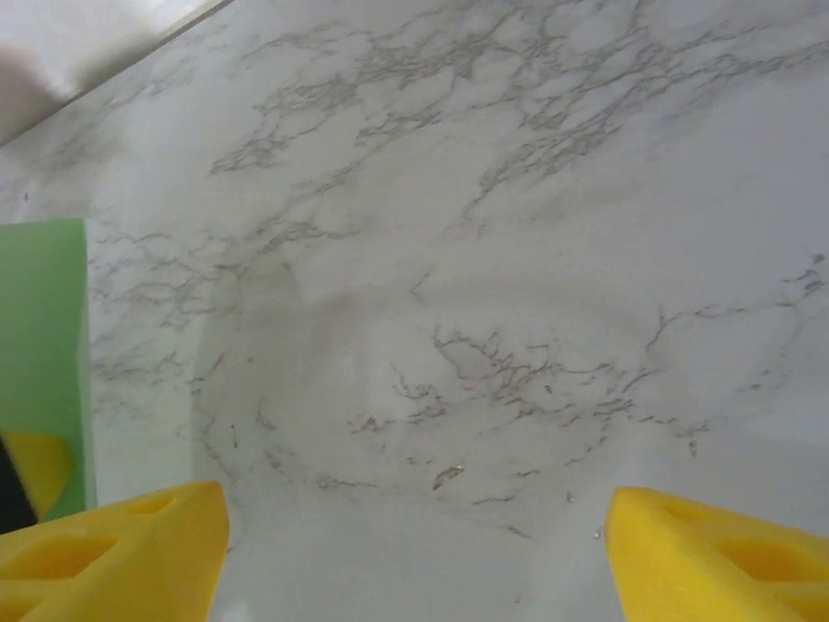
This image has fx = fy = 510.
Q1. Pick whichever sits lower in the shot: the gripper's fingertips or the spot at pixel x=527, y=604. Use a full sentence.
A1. In the shot, the spot at pixel x=527, y=604 appears lower than the gripper's fingertips.

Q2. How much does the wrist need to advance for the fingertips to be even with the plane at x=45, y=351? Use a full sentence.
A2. The approach-axis offset between the TCP and the plane at x=45, y=351 is 11.8cm.

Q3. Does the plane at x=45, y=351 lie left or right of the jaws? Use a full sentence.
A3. With the gripper as reference, the plane at x=45, y=351 sits to the left.

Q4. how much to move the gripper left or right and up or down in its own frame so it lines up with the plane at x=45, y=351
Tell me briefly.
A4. The gripper should go 15.9cm to the left and 3.3cm down.

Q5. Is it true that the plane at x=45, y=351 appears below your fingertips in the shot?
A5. No.

